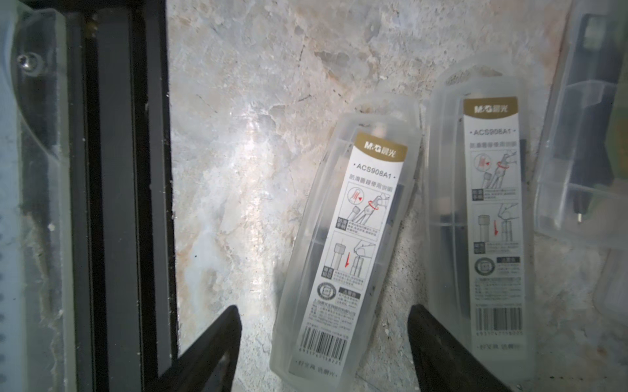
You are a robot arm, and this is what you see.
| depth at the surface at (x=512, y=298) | 4 in |
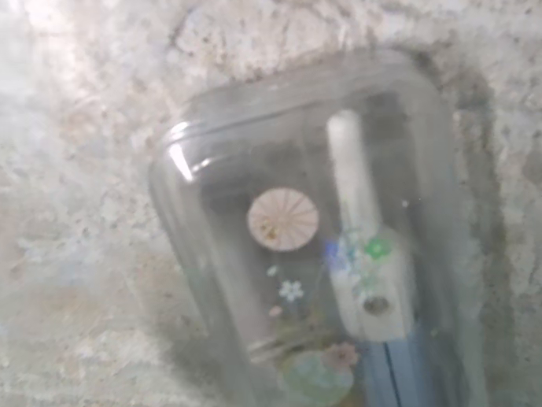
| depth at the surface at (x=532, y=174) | 4 in |
